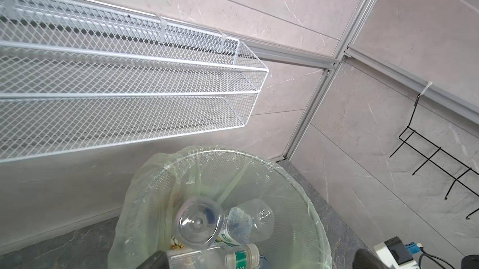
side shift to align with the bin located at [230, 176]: 2.2 in to the left
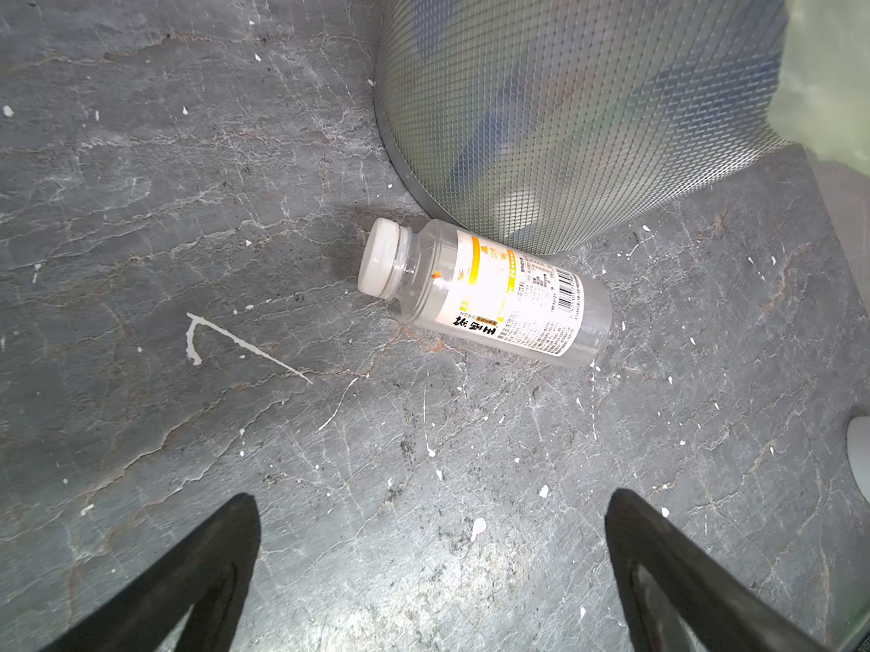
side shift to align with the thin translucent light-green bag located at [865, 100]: 4.8 in to the right
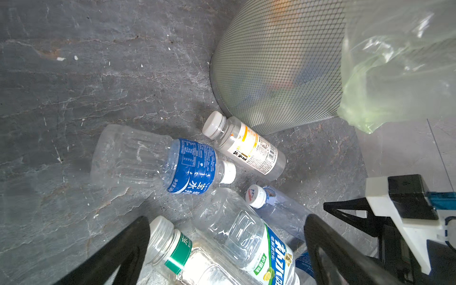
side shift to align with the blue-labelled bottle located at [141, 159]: 3.3 in to the left
